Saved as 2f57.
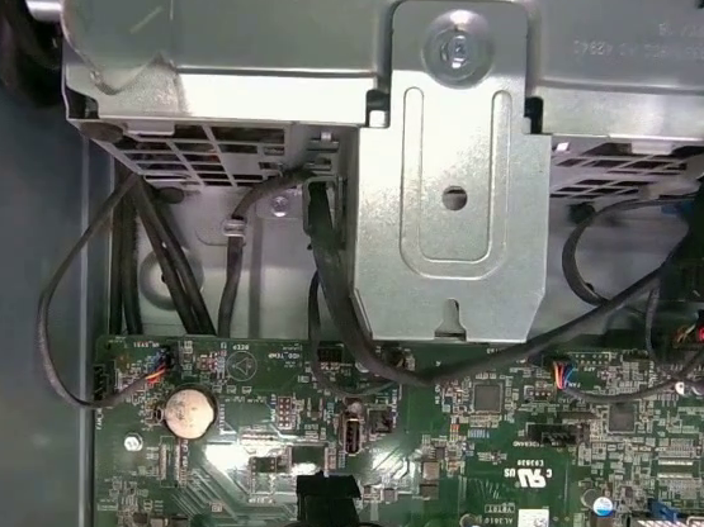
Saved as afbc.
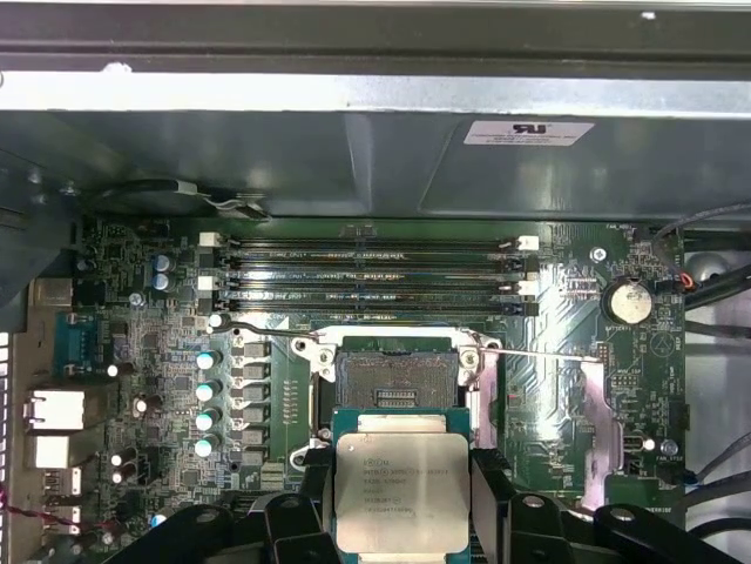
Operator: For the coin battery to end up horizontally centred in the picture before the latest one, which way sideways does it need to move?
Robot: right
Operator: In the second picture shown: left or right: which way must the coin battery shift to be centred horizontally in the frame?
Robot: left
